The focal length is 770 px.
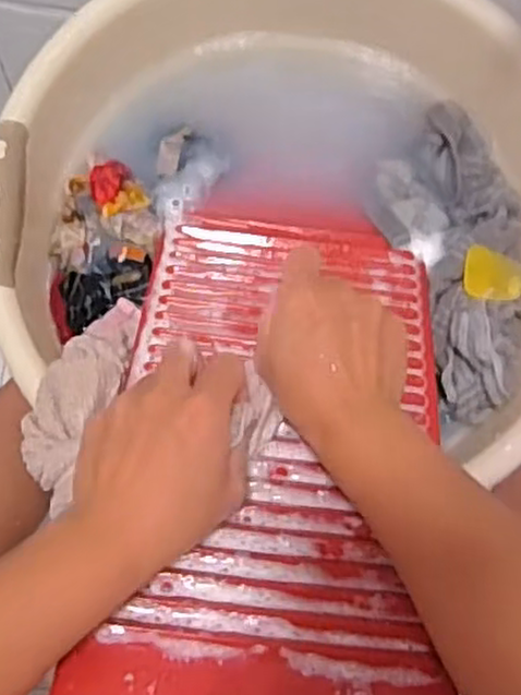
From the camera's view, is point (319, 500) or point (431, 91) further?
point (431, 91)

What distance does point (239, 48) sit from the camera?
0.616 metres

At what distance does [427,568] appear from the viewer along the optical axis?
1.150 feet

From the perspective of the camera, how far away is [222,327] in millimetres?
522

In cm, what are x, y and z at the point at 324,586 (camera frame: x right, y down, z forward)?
(3.3, 12.6, 39.2)

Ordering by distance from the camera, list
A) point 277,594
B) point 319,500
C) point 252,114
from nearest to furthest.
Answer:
point 277,594 < point 319,500 < point 252,114

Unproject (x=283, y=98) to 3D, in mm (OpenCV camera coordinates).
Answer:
(17, -182, 609)

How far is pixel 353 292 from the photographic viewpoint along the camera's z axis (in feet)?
1.433

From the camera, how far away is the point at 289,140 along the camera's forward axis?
612 millimetres

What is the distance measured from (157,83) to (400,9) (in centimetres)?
19.0

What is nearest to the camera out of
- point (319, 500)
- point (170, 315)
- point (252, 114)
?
point (319, 500)

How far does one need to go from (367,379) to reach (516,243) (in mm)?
234

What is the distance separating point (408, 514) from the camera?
1.194 feet

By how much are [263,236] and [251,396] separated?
182 mm

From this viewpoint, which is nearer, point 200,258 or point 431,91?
point 200,258

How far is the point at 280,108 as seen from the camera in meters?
0.610

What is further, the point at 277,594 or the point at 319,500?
the point at 319,500

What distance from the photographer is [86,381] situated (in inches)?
18.00

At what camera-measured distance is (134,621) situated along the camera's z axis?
0.371m

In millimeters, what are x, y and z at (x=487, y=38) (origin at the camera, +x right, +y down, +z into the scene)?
(164, -220, 597)

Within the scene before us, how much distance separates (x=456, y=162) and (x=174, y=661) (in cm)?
42.6

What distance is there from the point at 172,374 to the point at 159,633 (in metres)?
0.131

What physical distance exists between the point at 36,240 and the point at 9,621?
1.007 feet
